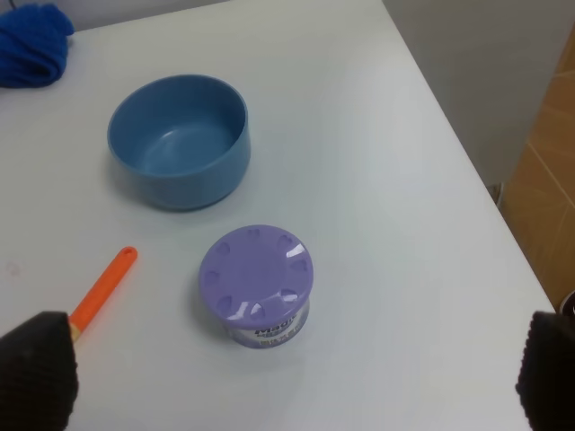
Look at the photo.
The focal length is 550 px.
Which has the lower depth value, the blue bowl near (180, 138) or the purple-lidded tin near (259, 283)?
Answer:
The purple-lidded tin
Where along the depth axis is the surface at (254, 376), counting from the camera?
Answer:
0.377 meters
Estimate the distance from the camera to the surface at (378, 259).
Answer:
0.427 meters
